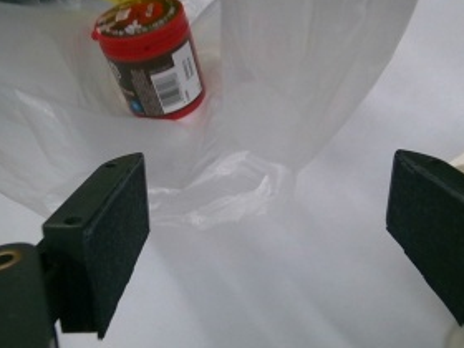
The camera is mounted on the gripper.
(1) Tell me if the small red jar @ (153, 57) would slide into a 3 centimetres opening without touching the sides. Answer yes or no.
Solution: No
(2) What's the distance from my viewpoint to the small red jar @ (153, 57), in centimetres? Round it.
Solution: It's roughly 25 centimetres from the lens.
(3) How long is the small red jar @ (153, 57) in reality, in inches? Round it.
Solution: close to 3 inches
